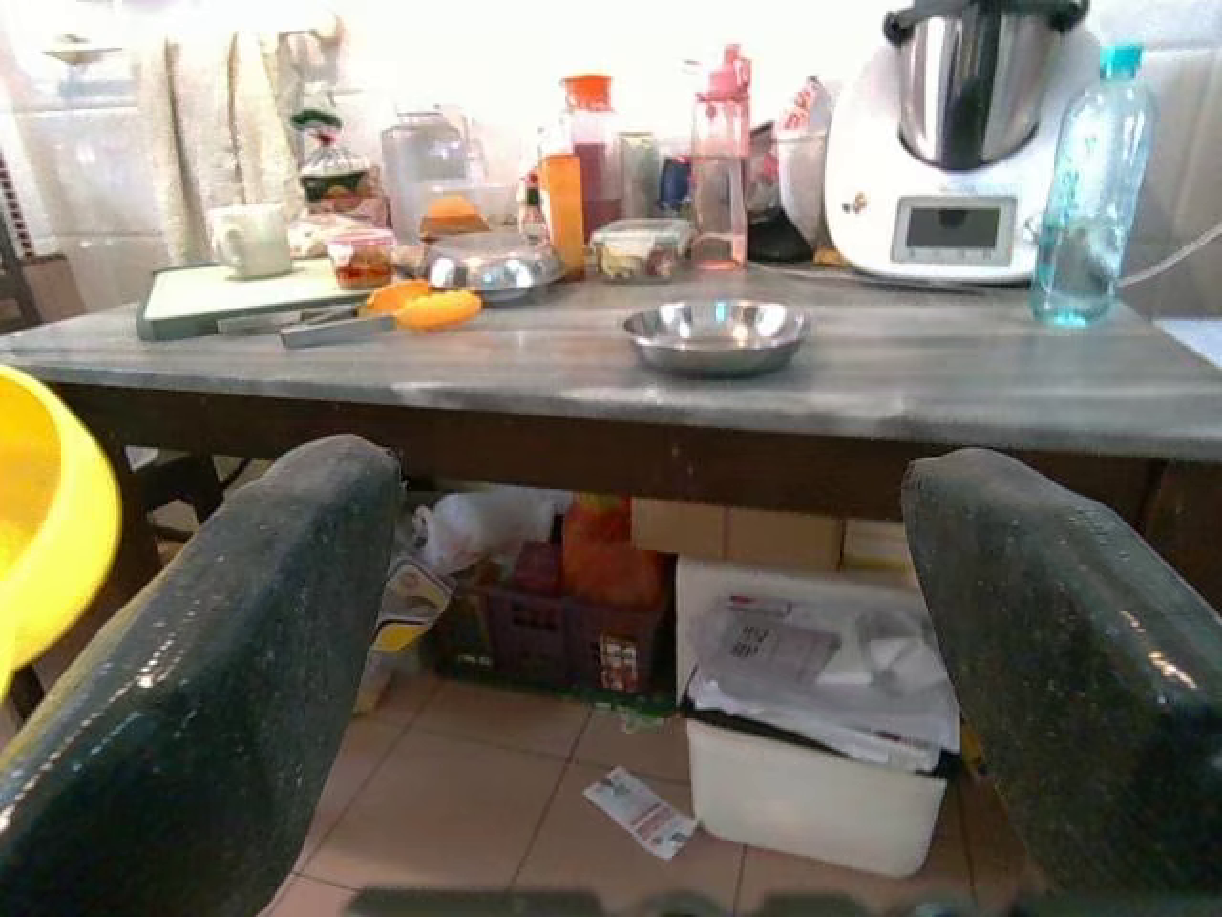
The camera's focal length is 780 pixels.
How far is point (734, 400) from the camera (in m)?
0.54
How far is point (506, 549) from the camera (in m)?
1.34
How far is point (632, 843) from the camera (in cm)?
104.9
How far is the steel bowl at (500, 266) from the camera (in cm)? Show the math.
True size ≈ 15.3 cm
Edges: (426, 266), (562, 266)
Apparent size = 562 - 426 = 136 px
Depth = focal length × true size / apparent size = 780 × 15.3 / 136 = 87.8 cm
